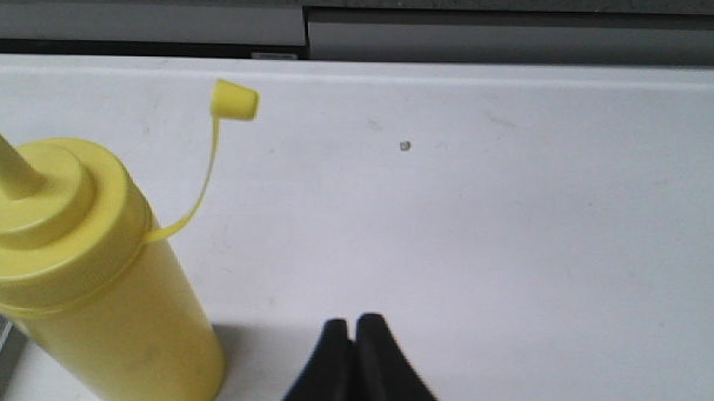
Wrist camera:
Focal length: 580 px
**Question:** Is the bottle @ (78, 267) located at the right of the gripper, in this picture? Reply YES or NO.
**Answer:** NO

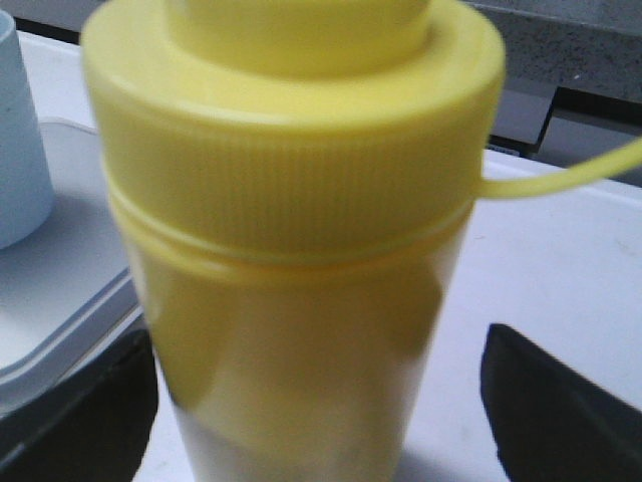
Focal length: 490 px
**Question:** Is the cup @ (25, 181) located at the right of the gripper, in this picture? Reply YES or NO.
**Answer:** NO

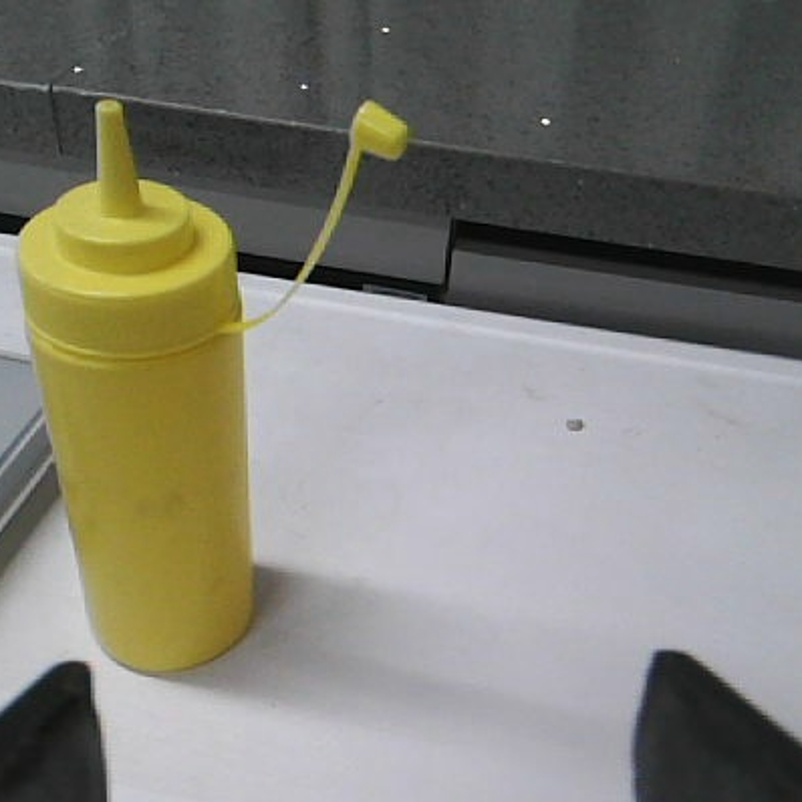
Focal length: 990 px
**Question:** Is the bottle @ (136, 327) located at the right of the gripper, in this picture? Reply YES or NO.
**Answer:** NO

